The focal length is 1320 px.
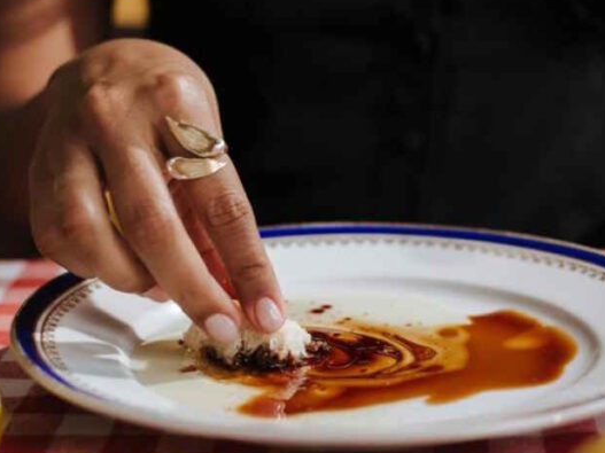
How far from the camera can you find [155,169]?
0.88 meters

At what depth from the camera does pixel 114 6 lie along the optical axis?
1753 mm

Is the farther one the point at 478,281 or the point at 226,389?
the point at 478,281

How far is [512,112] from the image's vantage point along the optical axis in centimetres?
155

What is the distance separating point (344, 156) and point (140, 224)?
28.3 inches

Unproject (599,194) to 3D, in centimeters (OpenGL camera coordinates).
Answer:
(37, 4, -161)

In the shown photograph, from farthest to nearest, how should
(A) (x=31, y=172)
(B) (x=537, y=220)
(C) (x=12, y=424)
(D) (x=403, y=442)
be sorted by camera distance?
(B) (x=537, y=220), (A) (x=31, y=172), (C) (x=12, y=424), (D) (x=403, y=442)

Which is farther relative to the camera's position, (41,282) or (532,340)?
(41,282)

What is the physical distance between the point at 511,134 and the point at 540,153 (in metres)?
0.05

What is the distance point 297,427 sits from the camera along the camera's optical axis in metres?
0.66

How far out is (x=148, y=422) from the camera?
67cm

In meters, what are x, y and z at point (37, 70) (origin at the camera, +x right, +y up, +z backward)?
(-0.31, 0.18, -1.53)

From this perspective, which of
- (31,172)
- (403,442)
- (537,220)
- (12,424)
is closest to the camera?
(403,442)

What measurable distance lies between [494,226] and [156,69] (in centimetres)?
74

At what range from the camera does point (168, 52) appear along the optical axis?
0.99 meters

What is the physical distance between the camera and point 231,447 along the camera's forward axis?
727mm

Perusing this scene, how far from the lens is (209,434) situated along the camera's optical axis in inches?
25.9

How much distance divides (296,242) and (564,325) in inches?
9.7

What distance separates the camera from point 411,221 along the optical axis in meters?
1.56

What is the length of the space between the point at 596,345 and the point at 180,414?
0.30 metres

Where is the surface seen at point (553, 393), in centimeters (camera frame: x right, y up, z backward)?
(15, -10, -76)

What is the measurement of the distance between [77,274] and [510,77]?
78 cm

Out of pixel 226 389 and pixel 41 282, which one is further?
pixel 41 282
